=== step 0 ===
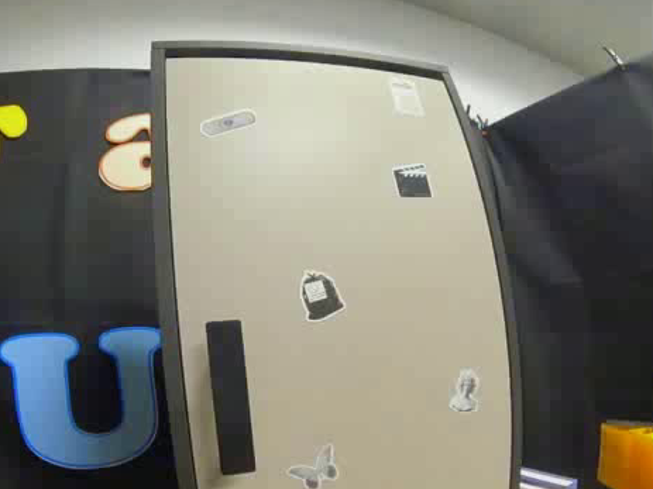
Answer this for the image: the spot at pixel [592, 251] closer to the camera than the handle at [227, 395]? no
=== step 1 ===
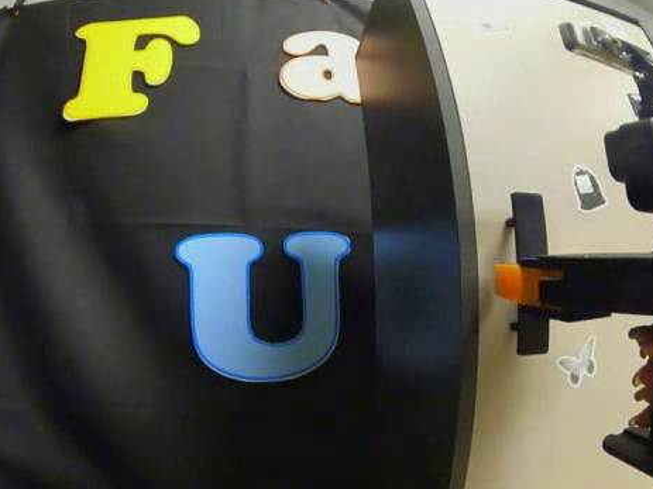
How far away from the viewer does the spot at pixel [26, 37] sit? approximately 78.7 cm
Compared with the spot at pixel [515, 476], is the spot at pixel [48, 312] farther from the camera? yes
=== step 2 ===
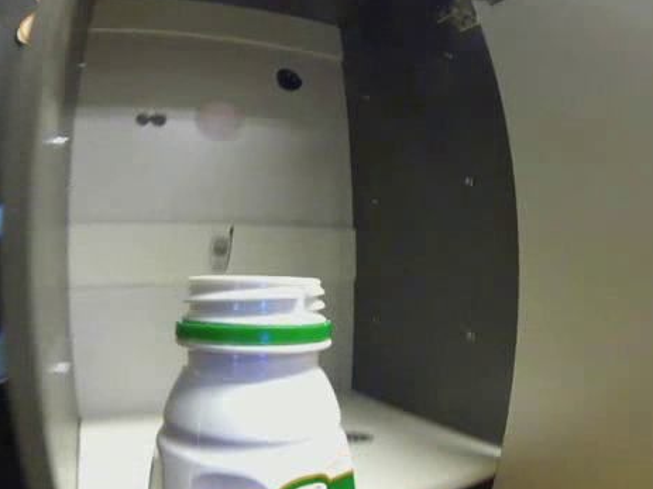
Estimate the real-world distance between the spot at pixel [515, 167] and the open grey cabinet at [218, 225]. approximately 33.9 cm
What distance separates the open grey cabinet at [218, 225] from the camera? approximately 52.8 cm
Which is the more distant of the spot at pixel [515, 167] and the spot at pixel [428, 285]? the spot at pixel [428, 285]
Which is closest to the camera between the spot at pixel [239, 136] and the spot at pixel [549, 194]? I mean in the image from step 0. the spot at pixel [239, 136]
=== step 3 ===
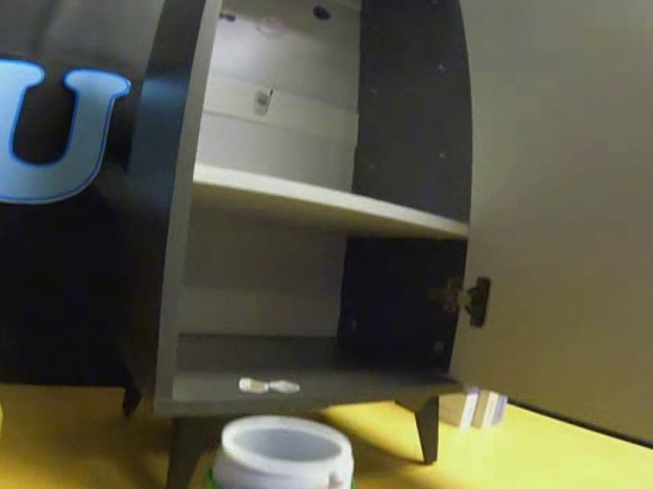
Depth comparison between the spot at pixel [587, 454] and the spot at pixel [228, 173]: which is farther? the spot at pixel [587, 454]
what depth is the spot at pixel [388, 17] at approximately 76.0 cm
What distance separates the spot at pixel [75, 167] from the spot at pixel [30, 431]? approximately 49.0 cm
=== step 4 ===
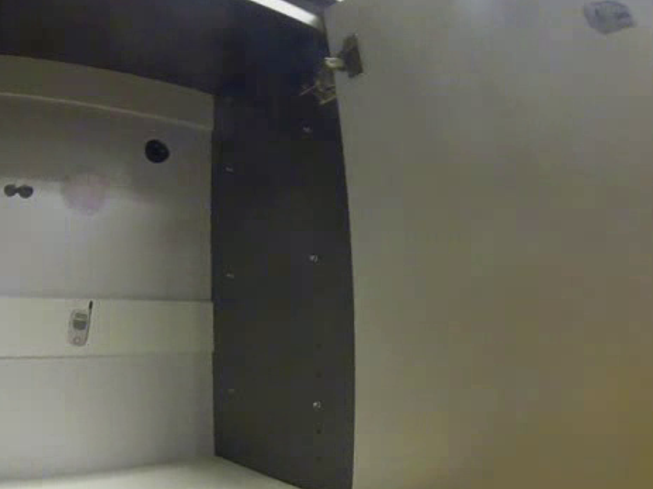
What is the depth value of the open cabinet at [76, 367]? approximately 45.5 cm
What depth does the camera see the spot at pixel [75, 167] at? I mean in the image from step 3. approximately 67.3 cm
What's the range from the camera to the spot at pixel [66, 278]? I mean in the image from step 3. approximately 66.0 cm
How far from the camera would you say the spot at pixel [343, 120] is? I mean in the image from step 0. approximately 50.7 cm
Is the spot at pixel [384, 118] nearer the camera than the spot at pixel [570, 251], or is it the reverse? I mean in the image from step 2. the spot at pixel [570, 251]
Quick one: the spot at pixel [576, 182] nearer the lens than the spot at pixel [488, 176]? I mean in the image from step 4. yes
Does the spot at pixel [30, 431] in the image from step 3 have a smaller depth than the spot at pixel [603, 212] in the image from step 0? yes
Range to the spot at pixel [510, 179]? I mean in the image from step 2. approximately 38.3 cm
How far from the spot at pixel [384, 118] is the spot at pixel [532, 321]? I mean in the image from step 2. approximately 34.1 cm
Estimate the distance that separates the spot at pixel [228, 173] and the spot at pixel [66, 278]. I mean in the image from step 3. approximately 47.0 cm
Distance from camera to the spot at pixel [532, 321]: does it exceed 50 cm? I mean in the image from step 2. no
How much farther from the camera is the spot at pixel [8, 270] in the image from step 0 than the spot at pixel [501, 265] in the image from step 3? 20.6 cm
